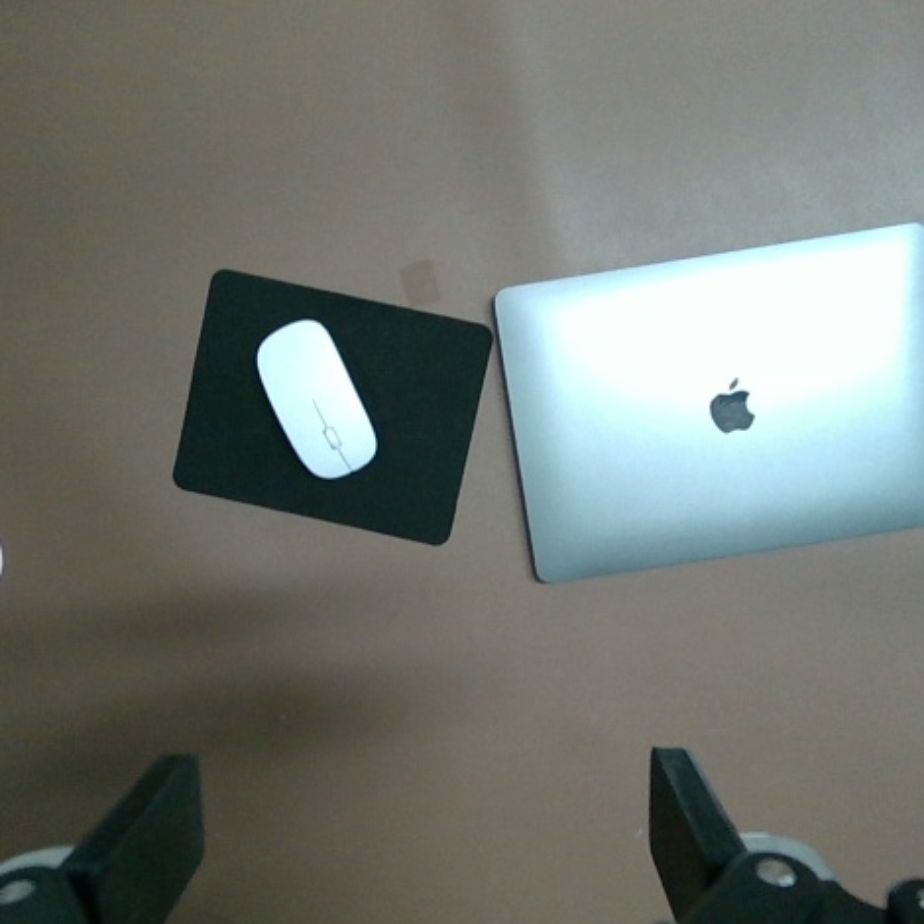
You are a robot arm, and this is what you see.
> Sideways and up-down adjustment to point the claw at the laptop near (744, 402) in inches? Use signs: + is right and up.
7.7, 3.3
> if the hand moves 30 in straight ahead, does it still fall short of the laptop near (744, 402)
Return a boolean.
false
